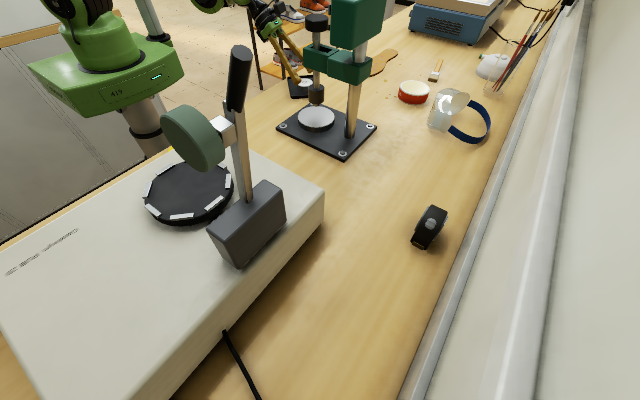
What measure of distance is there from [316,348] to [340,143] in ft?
1.493

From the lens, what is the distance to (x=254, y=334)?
1.262ft

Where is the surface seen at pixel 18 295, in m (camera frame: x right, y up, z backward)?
(-0.370, -0.117, -0.318)

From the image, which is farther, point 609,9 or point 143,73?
point 143,73

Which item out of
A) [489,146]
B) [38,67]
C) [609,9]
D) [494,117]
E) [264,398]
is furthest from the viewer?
[38,67]

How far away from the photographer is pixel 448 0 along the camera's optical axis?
3.384 ft

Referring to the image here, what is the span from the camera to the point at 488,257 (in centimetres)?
34.8

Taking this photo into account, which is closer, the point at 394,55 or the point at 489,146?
the point at 489,146

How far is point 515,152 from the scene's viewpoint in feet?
1.815

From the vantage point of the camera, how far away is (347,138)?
0.661 meters

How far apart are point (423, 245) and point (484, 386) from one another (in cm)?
32.2

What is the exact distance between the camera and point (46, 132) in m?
1.323

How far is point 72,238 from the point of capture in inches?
14.53

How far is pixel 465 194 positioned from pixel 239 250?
1.610ft

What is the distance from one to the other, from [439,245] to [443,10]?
1071mm

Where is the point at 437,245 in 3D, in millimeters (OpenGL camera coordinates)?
(220, -85, -485)

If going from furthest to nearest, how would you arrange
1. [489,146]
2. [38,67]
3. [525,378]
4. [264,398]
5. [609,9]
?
[38,67] > [489,146] > [609,9] > [264,398] > [525,378]

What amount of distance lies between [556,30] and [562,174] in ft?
4.165

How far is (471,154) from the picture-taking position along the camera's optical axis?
0.650 metres

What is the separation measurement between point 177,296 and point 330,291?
8.79 inches

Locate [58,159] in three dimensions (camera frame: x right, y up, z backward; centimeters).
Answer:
(-142.8, 22.1, -141.4)

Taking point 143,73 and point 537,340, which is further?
point 143,73

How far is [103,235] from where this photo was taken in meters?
0.373
